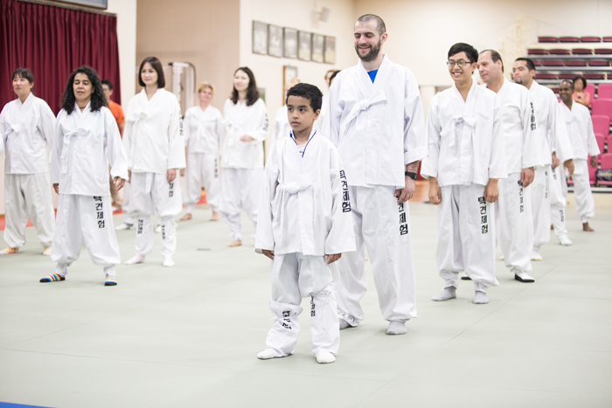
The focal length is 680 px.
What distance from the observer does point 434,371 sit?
3.07 metres

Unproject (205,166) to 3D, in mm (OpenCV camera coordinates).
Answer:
(-1465, -550, 9922)

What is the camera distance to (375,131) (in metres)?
3.75

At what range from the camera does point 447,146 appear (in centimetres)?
465

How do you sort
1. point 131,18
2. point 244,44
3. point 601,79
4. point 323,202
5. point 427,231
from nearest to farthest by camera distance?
point 323,202 < point 427,231 < point 131,18 < point 244,44 < point 601,79

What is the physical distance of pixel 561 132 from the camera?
7.07 metres

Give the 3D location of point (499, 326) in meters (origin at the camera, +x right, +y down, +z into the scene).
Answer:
(1.13, 0.72, 3.96)

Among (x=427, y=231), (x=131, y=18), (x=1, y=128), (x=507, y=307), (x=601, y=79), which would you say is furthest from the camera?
(x=601, y=79)

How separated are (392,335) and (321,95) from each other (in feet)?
4.58

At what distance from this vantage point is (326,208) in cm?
326

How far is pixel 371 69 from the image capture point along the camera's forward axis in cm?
384

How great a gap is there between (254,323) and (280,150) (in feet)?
4.02

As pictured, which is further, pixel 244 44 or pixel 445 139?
pixel 244 44

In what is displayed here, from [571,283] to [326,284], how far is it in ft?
9.46

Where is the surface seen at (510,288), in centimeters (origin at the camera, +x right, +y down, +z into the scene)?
(155, 64, 515)

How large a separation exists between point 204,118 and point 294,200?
690cm

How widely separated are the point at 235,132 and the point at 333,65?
30.5 feet

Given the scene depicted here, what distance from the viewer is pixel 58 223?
17.2 feet

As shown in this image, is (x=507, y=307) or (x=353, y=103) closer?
(x=353, y=103)

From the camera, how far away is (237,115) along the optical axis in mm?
7617

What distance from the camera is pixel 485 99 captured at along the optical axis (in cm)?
466

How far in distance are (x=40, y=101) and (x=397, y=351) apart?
480 cm

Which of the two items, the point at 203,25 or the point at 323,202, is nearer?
the point at 323,202
